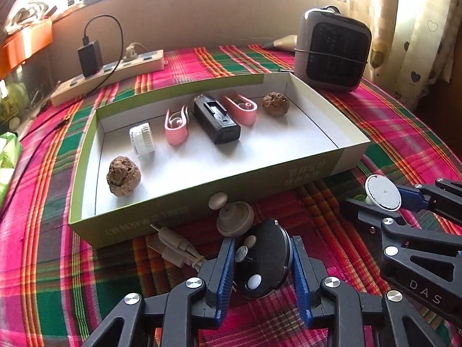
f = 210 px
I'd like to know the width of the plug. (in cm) Around 2.3 centimetres
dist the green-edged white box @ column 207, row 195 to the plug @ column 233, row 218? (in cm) Around 2.0 centimetres
